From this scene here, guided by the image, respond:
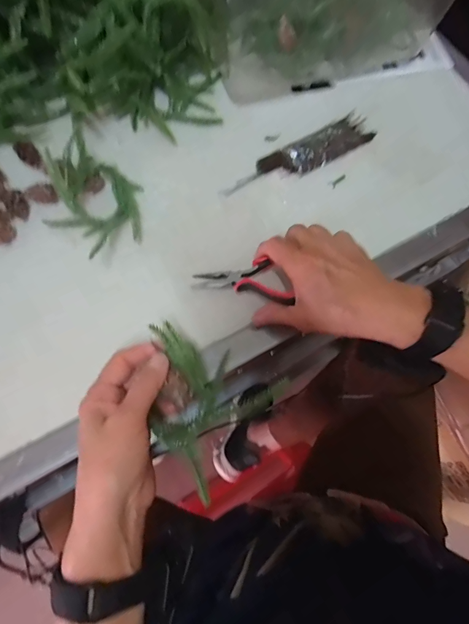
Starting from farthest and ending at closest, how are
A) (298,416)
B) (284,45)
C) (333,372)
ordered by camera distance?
(298,416) > (333,372) > (284,45)

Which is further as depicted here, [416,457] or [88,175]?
[416,457]

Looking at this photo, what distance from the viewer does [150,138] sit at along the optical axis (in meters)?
0.46

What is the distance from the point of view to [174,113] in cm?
46.0

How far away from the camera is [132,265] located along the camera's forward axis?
0.40 meters

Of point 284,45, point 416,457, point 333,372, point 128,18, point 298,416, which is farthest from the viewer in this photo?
point 298,416

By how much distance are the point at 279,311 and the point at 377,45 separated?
391 mm

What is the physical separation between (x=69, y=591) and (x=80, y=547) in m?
0.03

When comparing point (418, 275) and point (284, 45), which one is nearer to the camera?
point (284, 45)

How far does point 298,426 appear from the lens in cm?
74.9

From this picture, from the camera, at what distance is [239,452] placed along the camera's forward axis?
814 millimetres

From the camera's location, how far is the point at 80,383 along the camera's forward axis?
1.217ft

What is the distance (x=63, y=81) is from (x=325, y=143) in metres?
0.29

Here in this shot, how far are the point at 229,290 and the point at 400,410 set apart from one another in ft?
1.08

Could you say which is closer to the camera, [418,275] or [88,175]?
[88,175]

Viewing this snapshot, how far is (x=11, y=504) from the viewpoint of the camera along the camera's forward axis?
503 mm

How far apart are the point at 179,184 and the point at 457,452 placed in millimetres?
780

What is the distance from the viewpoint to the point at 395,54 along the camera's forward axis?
500 mm

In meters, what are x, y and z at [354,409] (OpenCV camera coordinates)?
(0.180, 0.146, 0.577)

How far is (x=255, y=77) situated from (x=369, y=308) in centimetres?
34.7

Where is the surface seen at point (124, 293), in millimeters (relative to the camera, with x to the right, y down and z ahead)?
(-114, -19, 399)

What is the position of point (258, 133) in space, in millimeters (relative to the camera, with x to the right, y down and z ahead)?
(29, -218, 467)

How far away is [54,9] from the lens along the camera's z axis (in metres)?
0.40
